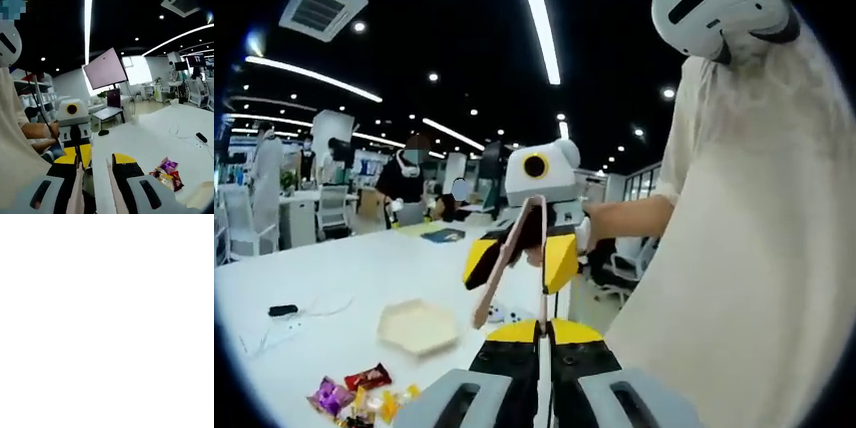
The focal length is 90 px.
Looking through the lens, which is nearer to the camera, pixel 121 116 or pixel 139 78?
pixel 121 116

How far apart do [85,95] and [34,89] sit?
276.0cm

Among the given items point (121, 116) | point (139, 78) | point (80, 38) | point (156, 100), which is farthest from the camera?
point (139, 78)

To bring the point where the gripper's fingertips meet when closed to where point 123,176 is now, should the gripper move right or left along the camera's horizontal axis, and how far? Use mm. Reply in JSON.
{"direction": "right", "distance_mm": 20}

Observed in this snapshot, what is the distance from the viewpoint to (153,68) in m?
4.978

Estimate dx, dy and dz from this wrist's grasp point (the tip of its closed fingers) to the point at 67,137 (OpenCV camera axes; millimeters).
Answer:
(-78, 4, 51)

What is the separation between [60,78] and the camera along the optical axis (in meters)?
4.399

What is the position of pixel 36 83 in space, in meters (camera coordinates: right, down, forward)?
(-1.604, -0.582, 1.698)

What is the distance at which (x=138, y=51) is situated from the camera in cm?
458.0

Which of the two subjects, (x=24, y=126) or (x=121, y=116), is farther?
(x=121, y=116)

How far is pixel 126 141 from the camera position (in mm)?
634

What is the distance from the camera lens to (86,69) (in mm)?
1187

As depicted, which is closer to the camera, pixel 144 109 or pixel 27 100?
pixel 27 100

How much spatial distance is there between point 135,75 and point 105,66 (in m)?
4.564

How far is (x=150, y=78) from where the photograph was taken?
16.565ft

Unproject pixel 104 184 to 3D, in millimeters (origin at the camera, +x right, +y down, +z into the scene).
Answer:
(0, 351, 322)

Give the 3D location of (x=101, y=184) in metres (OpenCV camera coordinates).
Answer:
(-0.015, 0.355, 0.324)

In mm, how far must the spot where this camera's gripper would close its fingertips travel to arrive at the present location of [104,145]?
582

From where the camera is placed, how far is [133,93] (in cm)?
509.1

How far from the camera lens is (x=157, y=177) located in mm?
276

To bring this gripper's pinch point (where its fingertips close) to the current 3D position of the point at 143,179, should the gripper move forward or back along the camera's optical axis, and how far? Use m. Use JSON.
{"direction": "back", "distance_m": 0.073}

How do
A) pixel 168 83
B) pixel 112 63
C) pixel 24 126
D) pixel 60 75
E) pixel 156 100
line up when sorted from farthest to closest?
pixel 60 75 → pixel 156 100 → pixel 168 83 → pixel 112 63 → pixel 24 126

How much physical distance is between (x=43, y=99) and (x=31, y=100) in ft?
1.741

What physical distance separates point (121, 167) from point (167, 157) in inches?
18.71

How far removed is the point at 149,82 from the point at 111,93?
4.497 metres

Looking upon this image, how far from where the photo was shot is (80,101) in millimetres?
219

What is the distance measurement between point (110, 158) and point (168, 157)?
0.339 m
